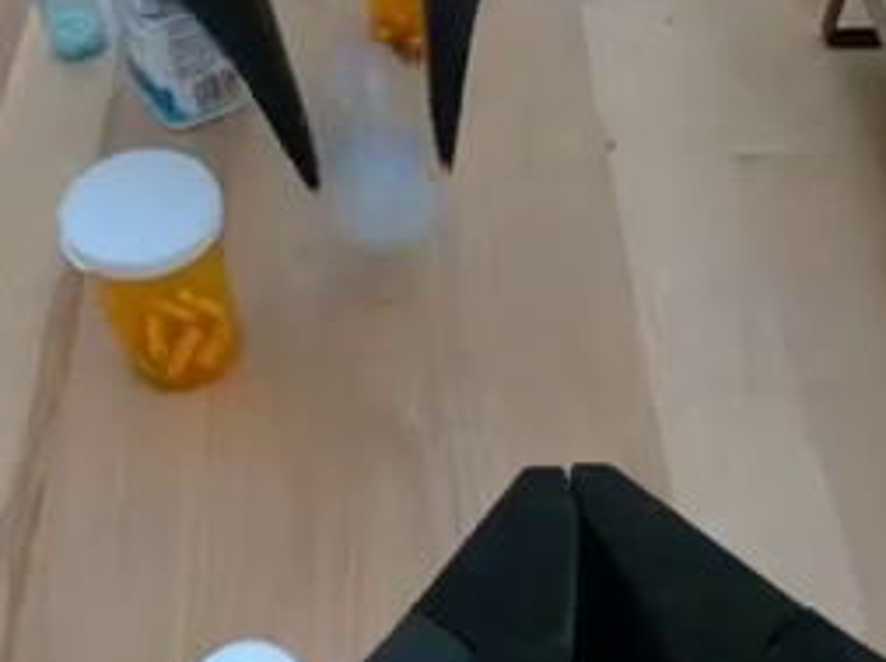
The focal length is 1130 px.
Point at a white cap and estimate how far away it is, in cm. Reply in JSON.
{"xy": [141, 208], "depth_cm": 32.0}
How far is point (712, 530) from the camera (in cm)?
33.0
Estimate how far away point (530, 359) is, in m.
0.37
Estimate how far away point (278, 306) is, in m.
0.38
